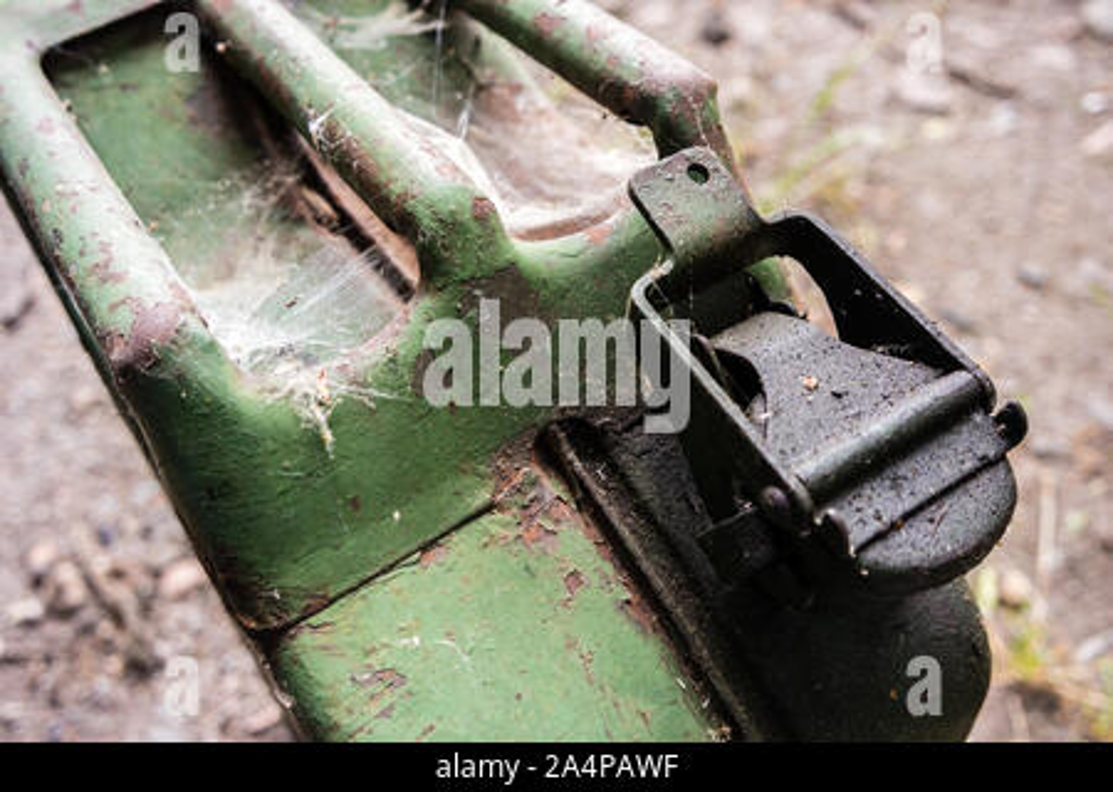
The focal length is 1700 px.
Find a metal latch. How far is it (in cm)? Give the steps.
Position in the image: (819, 397)
Edges: (641, 174), (953, 575)
Apparent span = √((953 − 641)² + (575 − 174)²) = 508 px
Real span ≈ 9.5 cm
Depth = focal length × real span / apparent span = 1700 × 9.5 / 508 = 31.8 cm
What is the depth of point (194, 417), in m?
0.323
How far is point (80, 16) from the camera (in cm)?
40.0
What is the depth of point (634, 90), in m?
0.366
